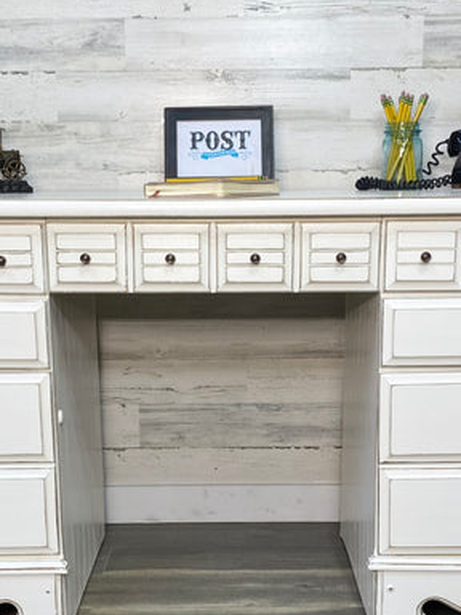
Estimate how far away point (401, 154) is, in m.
2.244
